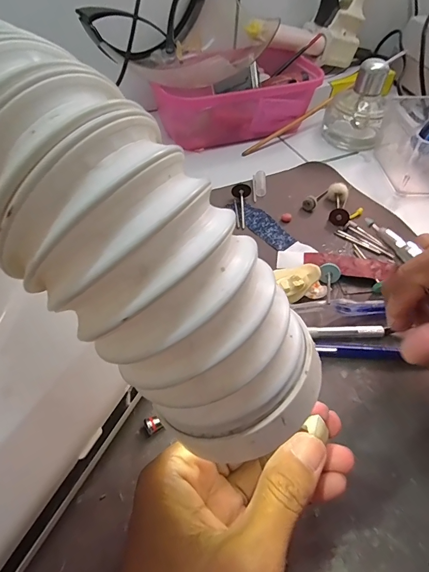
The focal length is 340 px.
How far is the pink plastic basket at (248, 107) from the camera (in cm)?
41.1
